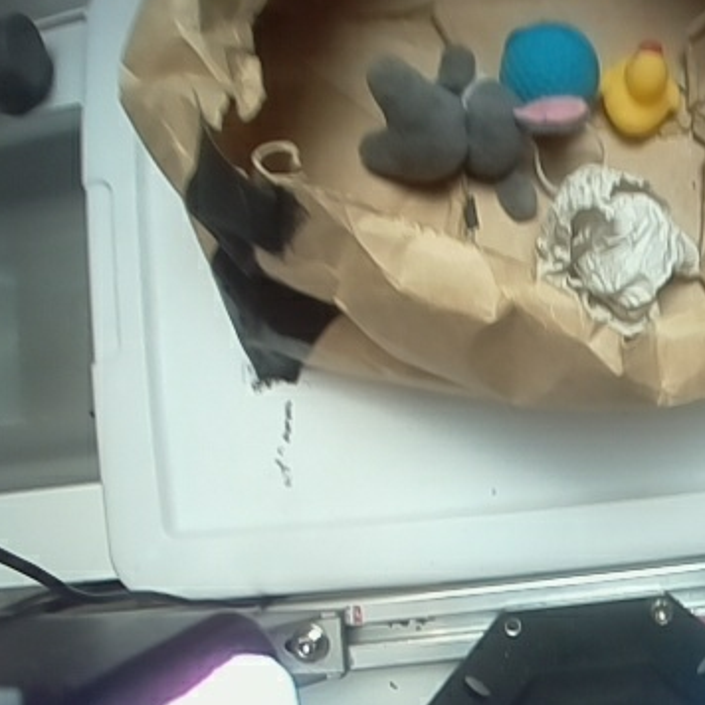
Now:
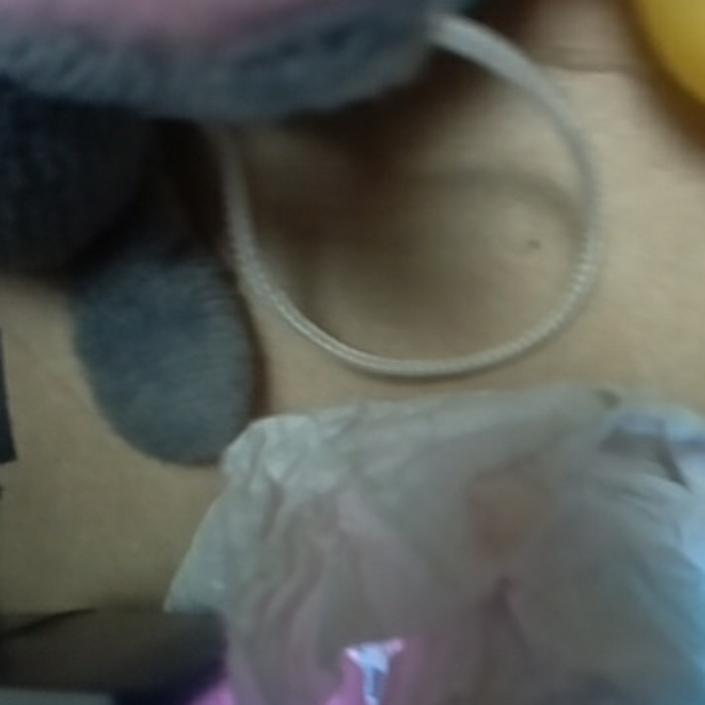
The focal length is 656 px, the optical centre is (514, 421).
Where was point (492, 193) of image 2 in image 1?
[584, 155]
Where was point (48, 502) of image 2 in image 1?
[492, 230]
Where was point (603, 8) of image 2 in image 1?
[602, 117]
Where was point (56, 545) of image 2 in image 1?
[494, 240]
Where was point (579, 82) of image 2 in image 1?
[599, 131]
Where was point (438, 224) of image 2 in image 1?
[574, 162]
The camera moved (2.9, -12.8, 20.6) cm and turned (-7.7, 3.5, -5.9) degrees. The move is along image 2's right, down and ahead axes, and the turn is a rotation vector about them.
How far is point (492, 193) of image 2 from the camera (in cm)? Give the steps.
Same point in image 1: (584, 155)
Lens distortion: small
With the camera's turn undone = (584, 155) rotated by (7.7, -3.5, 5.9) degrees = (580, 55)
Parallax in y = 55 - 193 = -138 px
Pixels from centre = 55 - 421 = -366 px
Depth = (focal length * move down - pixels from centre * move ahead) / parallax = (656 * (-12.8) - (-366) * 20.6) / (-138) = (-8396.8 - (-7539.6)) / (-138) = -857.2 / (-138) = 6.2 cm
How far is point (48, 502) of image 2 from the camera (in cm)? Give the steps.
Same point in image 1: (492, 230)
Lens distortion: too large to triangulate
Depth by eye ~ 6.0 cm
